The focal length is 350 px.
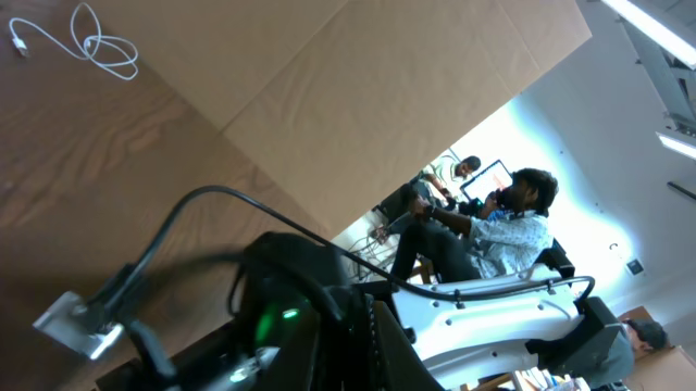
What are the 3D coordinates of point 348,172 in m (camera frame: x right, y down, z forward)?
(-0.006, -0.062, 0.920)

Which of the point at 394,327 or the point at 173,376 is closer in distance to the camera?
the point at 394,327

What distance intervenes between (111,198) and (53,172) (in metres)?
0.07

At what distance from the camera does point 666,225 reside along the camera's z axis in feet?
12.41

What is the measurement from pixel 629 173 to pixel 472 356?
425.7 cm

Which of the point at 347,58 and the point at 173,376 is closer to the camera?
the point at 173,376

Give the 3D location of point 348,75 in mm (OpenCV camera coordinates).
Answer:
(-6, -277, 808)

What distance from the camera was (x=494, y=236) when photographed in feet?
5.81

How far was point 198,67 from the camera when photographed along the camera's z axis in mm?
804

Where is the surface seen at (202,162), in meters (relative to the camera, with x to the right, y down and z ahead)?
(-0.311, -0.071, 0.737)

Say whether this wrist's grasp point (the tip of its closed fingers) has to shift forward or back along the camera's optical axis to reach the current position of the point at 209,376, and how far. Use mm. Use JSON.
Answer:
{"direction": "forward", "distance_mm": 132}

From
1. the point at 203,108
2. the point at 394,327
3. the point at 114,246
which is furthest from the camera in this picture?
the point at 203,108

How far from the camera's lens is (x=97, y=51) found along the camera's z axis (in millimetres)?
692

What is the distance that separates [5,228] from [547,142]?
3948 millimetres

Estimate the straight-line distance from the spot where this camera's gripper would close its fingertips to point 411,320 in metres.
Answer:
0.21

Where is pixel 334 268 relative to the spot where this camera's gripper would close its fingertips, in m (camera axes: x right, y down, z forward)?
(-0.010, 0.014, 0.138)

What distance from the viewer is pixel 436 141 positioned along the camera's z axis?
88.3cm

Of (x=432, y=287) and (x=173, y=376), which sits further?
(x=432, y=287)

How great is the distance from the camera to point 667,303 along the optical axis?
4148 mm

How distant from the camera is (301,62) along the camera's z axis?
795 millimetres

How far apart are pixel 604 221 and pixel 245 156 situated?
4213 mm

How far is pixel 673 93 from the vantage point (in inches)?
121.90

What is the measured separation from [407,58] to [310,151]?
0.32 m

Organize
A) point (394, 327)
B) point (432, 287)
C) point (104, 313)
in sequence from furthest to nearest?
1. point (432, 287)
2. point (104, 313)
3. point (394, 327)

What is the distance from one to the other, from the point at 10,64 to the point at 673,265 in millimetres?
5492

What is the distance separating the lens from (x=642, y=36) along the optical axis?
3001 mm

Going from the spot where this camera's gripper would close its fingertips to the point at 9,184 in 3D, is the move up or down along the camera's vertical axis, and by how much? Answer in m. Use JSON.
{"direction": "up", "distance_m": 0.048}
